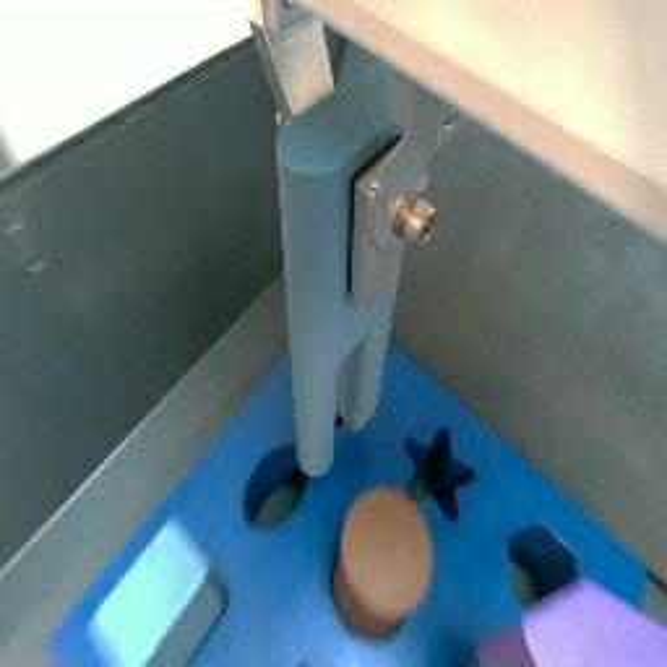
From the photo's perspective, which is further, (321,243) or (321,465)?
(321,465)

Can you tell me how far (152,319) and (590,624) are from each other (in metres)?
0.28

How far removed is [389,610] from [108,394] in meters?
0.22

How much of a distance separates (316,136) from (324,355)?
0.206 feet

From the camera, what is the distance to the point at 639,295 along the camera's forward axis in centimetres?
26.8

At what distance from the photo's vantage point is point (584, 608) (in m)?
0.12

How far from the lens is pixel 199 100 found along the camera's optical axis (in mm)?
273

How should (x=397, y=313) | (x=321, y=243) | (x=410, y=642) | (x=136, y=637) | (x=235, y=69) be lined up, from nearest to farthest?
(x=321, y=243) < (x=136, y=637) < (x=410, y=642) < (x=235, y=69) < (x=397, y=313)

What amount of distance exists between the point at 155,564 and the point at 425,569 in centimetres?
11.5

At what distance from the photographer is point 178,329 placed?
0.31 meters

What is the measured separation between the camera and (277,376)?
0.27m

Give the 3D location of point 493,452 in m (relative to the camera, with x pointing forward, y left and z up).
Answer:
(0.258, -0.107, -0.057)

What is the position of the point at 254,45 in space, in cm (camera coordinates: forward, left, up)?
(29.5, 5.2, 15.8)

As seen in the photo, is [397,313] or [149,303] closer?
[149,303]

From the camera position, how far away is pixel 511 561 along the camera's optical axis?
270 millimetres

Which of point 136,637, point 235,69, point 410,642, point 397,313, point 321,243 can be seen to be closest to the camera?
point 321,243

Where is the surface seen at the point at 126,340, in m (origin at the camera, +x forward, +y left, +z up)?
(0.281, 0.139, -0.003)

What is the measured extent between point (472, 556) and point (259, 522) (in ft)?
0.45

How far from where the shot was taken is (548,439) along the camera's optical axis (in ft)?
0.97

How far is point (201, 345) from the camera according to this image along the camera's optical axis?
33.2 cm

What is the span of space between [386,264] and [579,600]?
99 mm

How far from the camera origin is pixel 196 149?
0.28 m

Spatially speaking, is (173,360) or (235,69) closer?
(235,69)
